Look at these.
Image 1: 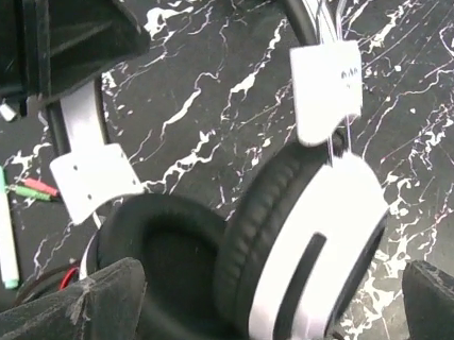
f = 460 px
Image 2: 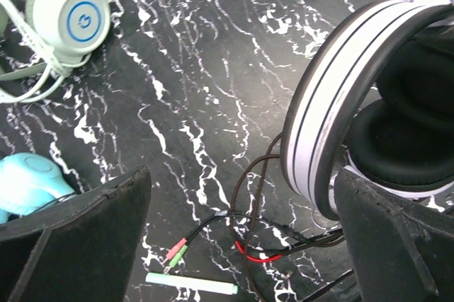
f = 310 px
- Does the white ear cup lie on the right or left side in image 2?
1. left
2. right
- 1. left
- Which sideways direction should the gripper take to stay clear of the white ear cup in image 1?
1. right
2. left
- 2. left
